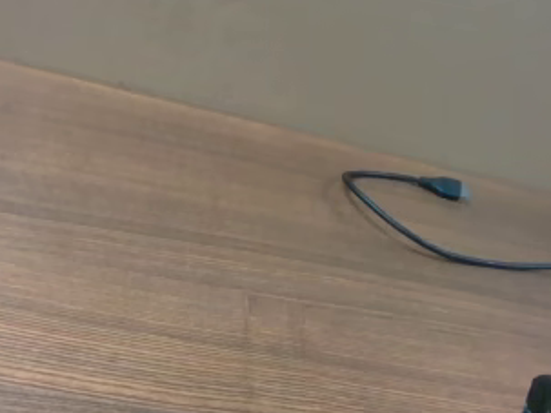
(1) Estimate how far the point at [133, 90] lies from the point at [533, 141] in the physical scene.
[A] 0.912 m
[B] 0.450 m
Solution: B
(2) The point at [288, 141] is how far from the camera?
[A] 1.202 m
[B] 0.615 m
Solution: B
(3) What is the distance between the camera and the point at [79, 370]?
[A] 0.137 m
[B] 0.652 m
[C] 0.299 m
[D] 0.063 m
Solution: C
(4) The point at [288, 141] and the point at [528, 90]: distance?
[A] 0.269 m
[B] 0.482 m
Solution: A
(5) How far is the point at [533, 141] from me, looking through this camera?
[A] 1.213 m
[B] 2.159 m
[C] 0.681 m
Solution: C
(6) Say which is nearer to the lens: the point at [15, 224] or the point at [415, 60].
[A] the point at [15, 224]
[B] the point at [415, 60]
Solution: A
